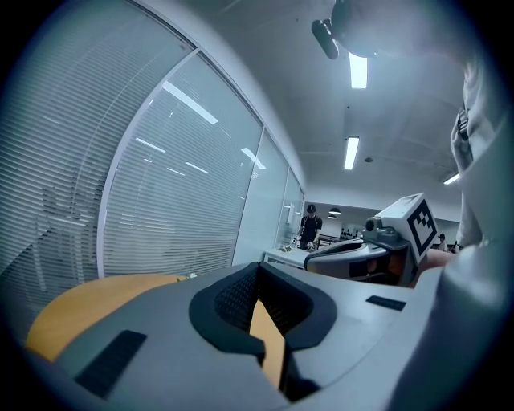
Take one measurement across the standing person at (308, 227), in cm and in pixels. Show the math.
True size ≈ 50.2 cm
Edge pixels: (300, 225), (321, 230)
Apparent size = √((321 - 300)² + (230 - 225)²) = 22 px
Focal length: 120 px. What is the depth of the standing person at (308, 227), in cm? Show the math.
Depth = focal length · true size / apparent size = 120 · 50.2 / 22 = 273.8 cm
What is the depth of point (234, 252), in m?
1.29
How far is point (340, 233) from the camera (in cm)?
488.6
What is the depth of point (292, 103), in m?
2.12
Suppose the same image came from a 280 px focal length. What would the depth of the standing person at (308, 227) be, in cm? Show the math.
Depth = focal length · true size / apparent size = 280 · 50.2 / 22 = 638.9 cm
